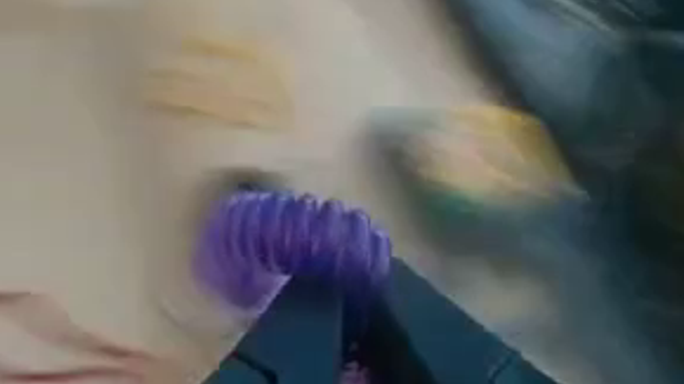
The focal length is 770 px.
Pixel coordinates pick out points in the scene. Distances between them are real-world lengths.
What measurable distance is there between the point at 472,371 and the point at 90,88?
322 millimetres

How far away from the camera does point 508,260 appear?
43.3 cm

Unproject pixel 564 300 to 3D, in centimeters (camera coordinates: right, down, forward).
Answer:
(12.3, 6.0, 43.5)

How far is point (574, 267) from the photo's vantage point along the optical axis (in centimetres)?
45.6

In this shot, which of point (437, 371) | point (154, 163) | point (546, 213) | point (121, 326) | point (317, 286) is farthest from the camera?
point (546, 213)

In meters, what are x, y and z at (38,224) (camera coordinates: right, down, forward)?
(-0.125, 0.014, 0.306)

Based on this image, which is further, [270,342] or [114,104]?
[114,104]

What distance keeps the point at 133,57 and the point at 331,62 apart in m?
0.127

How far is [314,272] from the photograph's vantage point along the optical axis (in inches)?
3.90

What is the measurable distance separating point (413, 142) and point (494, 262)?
3.14 inches

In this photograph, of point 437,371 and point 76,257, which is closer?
point 437,371

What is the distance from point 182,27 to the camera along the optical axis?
0.415 meters

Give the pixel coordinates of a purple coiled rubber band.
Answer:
[288,241]

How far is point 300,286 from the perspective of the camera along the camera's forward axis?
3.73 inches

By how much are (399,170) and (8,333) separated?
0.224 metres

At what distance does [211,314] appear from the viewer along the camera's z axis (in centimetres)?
32.2

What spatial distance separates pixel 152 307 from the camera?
310 millimetres

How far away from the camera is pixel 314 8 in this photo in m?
0.484
